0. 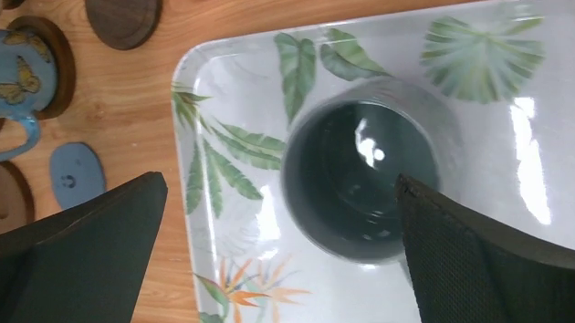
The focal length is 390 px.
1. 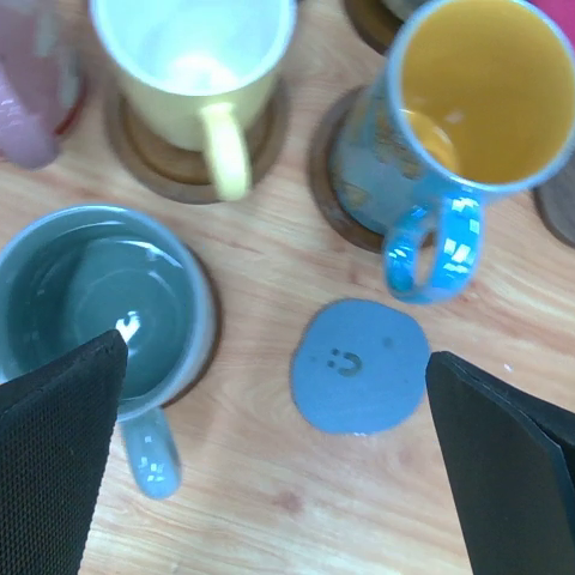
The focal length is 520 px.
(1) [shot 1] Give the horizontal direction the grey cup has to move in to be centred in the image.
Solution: right
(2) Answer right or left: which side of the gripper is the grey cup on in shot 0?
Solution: right
